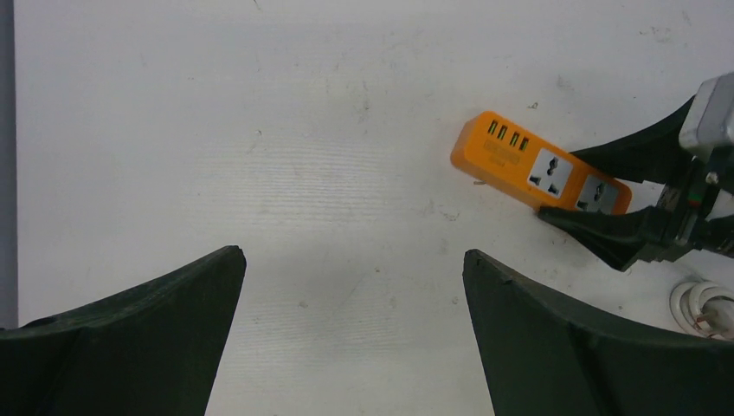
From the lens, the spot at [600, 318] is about 3.1 inches away.
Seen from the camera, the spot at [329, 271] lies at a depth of 12.9 inches.
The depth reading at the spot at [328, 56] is 13.1 inches.
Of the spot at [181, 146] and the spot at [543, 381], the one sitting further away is the spot at [181, 146].
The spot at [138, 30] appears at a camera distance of 12.4 inches.
